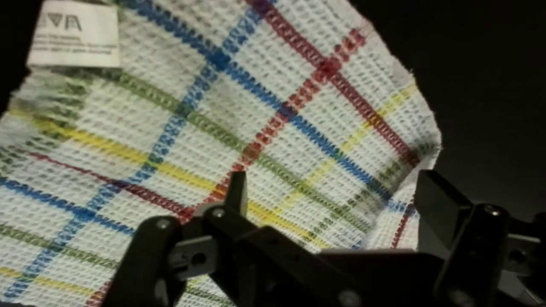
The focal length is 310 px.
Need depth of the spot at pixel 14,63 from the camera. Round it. Seen from the camera, the spot at pixel 14,63 lies at a depth of 12 centimetres.
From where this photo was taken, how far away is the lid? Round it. I can't tell, because I don't see any lid.
